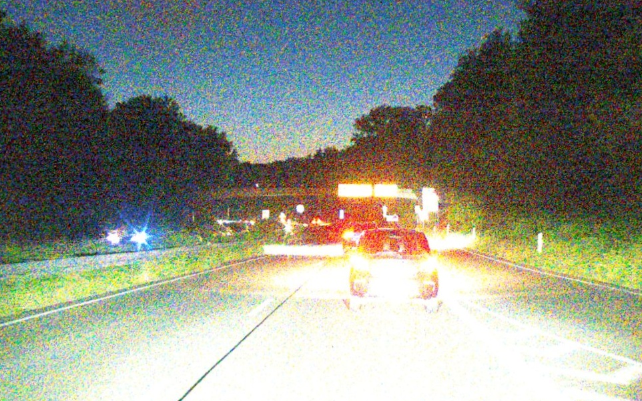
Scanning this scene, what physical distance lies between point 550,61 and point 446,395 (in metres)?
34.6

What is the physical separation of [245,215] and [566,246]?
145 ft

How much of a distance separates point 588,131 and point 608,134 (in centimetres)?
353

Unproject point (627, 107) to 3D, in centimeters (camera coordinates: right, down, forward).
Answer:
(882, -255, 3058)

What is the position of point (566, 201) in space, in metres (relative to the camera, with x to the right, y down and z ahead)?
(11.98, 0.03, 52.10)

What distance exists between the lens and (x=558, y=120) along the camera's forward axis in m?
46.2

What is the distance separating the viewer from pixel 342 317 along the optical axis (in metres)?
18.2

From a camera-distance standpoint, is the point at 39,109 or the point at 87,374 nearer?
the point at 87,374

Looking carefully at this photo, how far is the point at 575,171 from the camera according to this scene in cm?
4665

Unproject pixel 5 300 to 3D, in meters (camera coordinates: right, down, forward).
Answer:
(-5.35, 1.62, 18.56)

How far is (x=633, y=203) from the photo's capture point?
120ft

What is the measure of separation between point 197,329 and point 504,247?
3691 centimetres

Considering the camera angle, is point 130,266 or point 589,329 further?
point 130,266

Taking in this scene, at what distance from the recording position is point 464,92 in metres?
77.9

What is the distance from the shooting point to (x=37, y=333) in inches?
606

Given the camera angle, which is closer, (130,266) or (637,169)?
(130,266)

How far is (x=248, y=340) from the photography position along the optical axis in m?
14.3

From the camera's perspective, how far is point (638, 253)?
3037 cm

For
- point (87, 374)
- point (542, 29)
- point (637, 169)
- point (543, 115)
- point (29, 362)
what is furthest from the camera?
point (542, 29)

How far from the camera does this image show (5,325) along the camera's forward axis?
1649 centimetres

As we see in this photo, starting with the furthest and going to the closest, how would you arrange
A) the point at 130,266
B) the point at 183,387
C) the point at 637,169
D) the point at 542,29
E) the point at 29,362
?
the point at 542,29
the point at 637,169
the point at 130,266
the point at 29,362
the point at 183,387

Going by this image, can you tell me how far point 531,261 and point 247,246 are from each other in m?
22.5

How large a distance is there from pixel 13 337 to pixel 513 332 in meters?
7.18
